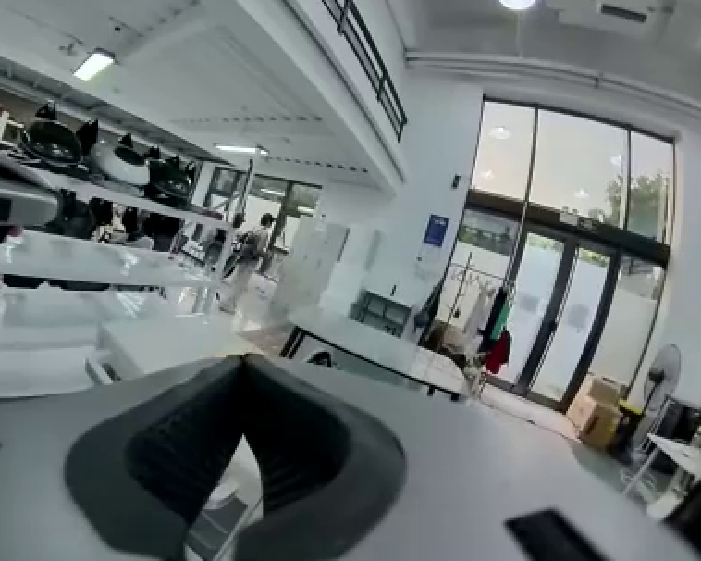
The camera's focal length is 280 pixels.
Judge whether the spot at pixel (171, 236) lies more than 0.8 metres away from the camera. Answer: yes
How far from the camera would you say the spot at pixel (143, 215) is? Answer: 1.58 metres, roughly.
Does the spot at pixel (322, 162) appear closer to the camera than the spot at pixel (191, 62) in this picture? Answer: no
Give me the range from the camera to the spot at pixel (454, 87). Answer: It's roughly 4.15 metres from the lens.
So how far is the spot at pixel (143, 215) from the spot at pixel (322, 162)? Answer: 3.63 metres
